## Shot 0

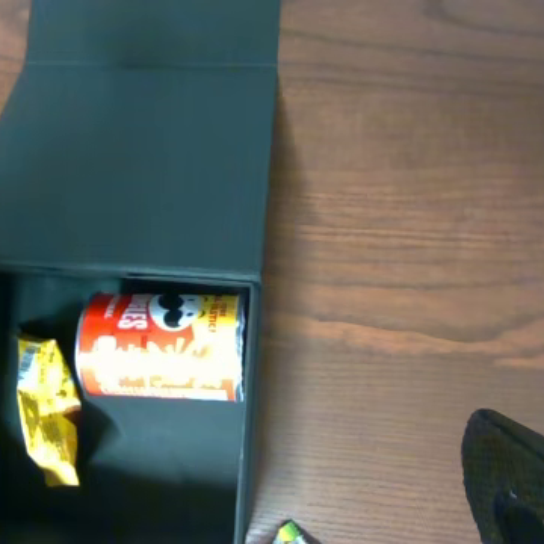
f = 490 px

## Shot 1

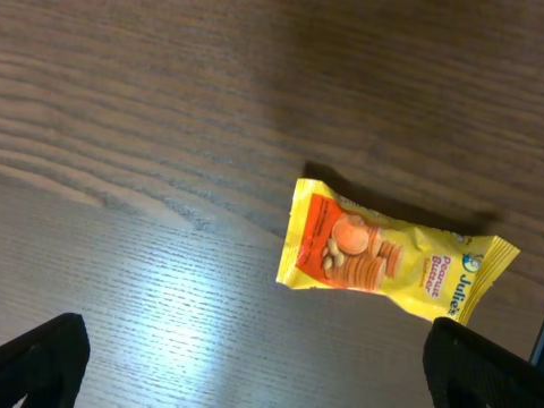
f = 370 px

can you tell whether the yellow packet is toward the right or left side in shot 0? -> Left
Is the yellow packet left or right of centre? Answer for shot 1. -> Right
